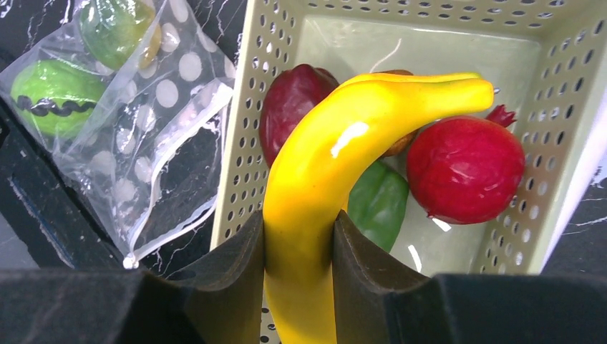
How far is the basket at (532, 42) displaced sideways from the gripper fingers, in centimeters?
right 17.9 centimeters
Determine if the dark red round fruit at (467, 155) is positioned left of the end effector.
no
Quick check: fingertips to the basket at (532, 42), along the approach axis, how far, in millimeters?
137 millimeters
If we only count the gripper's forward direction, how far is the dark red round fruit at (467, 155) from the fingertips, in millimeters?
47 millimeters
